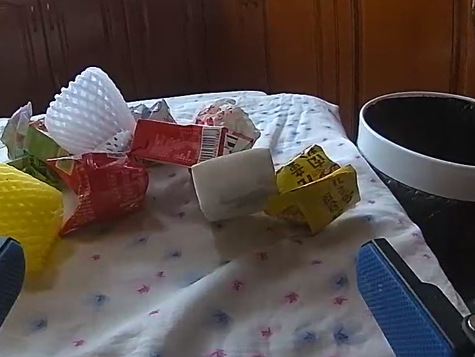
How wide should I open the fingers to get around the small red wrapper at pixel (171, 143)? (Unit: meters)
approximately 0.030 meters
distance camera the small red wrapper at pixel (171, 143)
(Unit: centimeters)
approximately 30.1 centimeters
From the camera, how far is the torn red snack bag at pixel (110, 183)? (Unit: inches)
approximately 11.2 inches
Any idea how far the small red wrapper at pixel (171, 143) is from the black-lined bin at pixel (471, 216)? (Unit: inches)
approximately 9.8 inches
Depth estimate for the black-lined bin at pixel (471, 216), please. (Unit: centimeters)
approximately 25.0 centimeters
